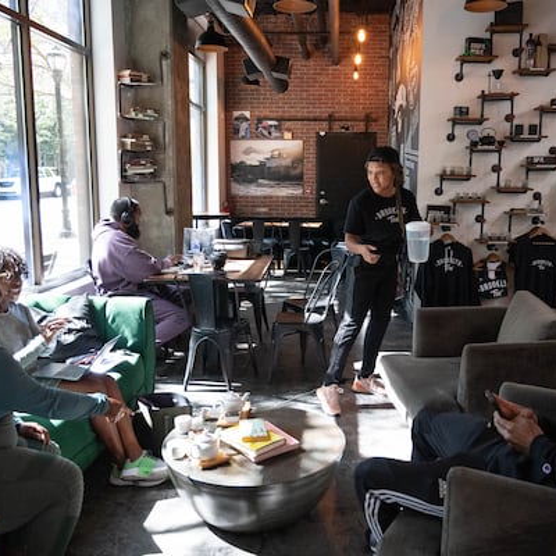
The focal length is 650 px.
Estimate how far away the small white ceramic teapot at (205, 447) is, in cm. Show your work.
Opposite edges: (191, 447), (219, 447)
True size ≈ 10.9 cm
Apparent size = 219 − 191 = 28 px
Distance from the camera = focal length × true size ÷ apparent size = 650 × 10.9 ÷ 28 = 253.0 cm
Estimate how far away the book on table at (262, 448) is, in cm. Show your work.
Opposite edges: (218, 432), (300, 446)
True size ≈ 32.7 cm
Apparent size = √((300 − 218)² + (446 − 432)²) = 83 px
Distance from the camera = focal length × true size ÷ apparent size = 650 × 32.7 ÷ 83 = 256.1 cm
